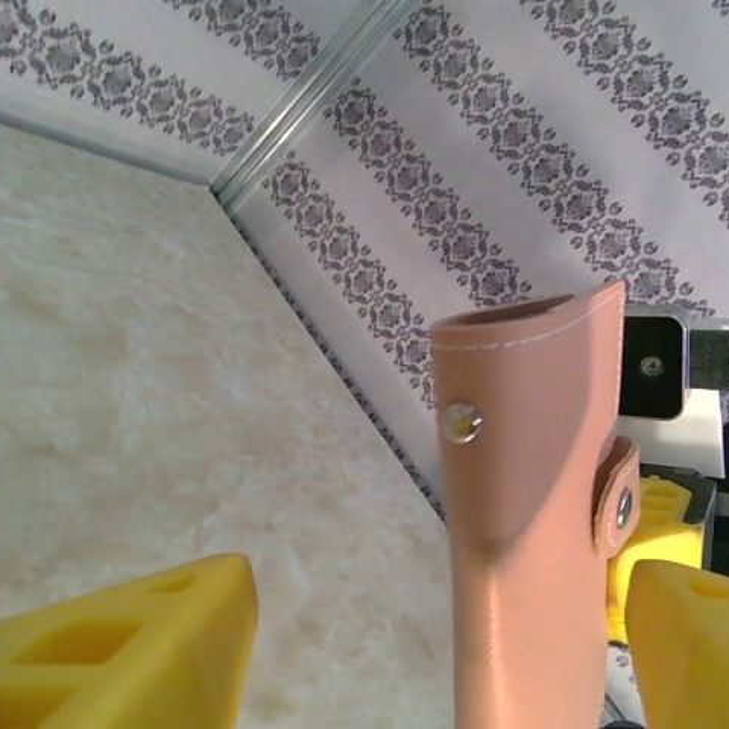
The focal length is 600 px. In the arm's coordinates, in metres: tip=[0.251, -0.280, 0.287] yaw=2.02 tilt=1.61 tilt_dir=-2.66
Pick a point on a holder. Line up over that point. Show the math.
Holder: at (538, 532)
Where the gripper would land: below the picture
Offset right in the picture ≈ 0.016 m
Offset up in the picture ≈ 0.020 m
Picture right, in the arm's axes = (cos(yaw), sin(yaw)) = (cos(2.02), sin(2.02)) = (-0.434, 0.901)
Picture up, in the arm's axes = (-sin(yaw), cos(yaw)) = (-0.901, -0.434)
Move = offset right · picture right + offset up · picture up = 0.016 · (-0.434, 0.901) + 0.020 · (-0.901, -0.434) = (-0.025, 0.006) m
Goal = tip + move = (0.251, -0.280) + (-0.025, 0.006) = (0.226, -0.274) m
Length of the move = √((-0.025)² + 0.006²) = 0.026 m
Lined up to begin with (within 0.02 m)? 0.026 ≥ 0.02, so no
